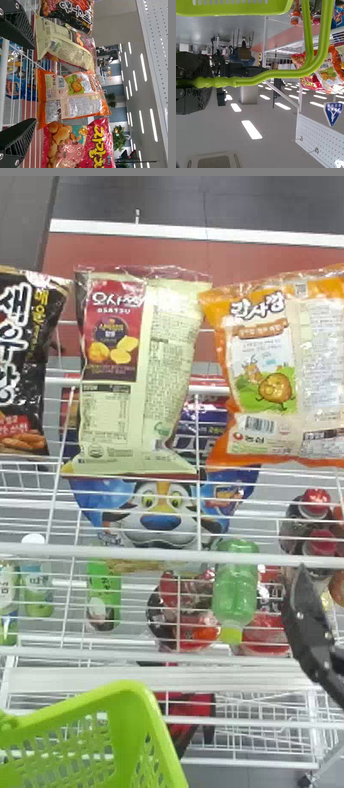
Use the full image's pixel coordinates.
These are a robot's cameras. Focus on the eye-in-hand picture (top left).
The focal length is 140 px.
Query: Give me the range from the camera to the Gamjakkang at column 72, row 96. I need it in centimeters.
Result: 38.6 centimeters
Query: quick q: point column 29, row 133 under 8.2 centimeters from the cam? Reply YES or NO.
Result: NO
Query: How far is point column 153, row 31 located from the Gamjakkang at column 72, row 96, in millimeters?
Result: 378 millimeters
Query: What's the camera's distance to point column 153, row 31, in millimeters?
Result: 484 millimeters
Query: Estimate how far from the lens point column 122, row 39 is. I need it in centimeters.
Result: 228.6 centimeters
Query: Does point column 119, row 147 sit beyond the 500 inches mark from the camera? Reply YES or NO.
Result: NO
